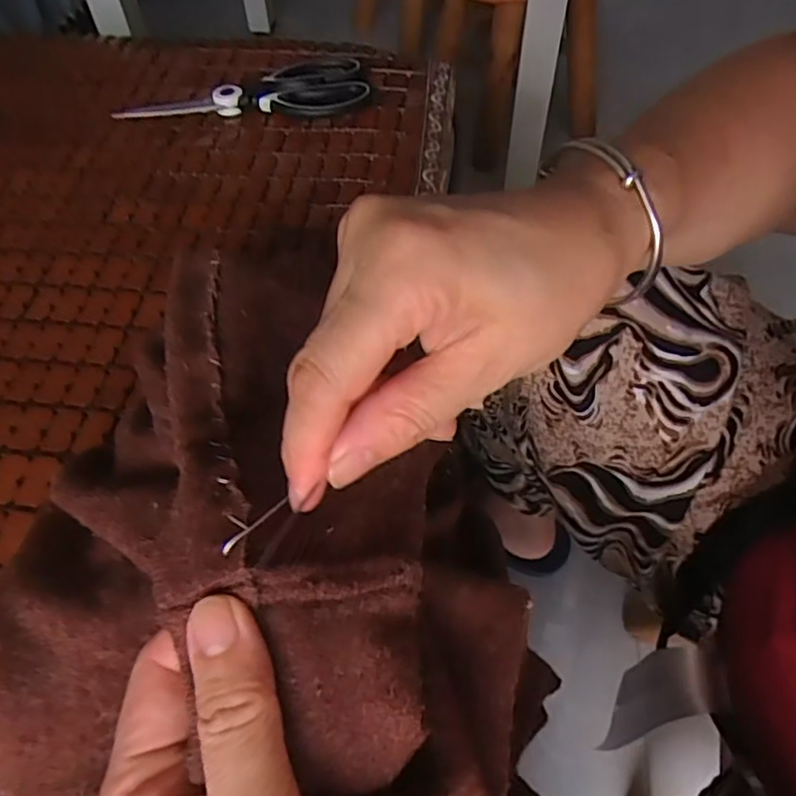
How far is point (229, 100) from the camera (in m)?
0.500
